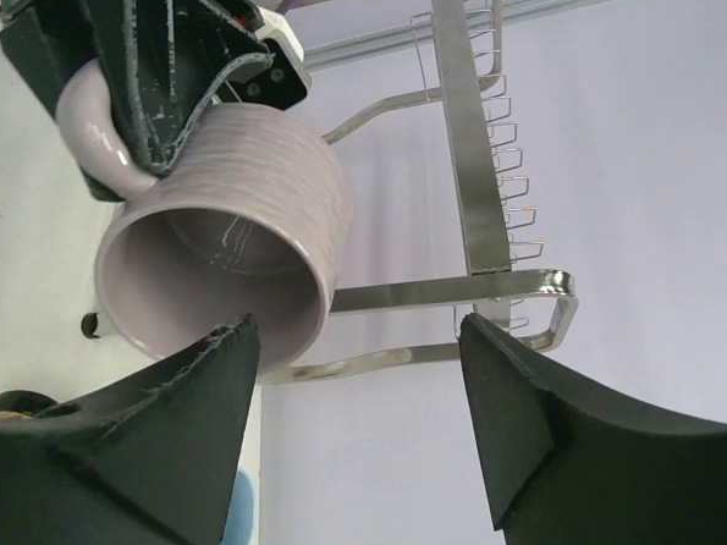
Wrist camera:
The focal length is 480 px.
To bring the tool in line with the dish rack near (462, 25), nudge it right.
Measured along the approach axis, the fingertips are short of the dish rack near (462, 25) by 385 mm.
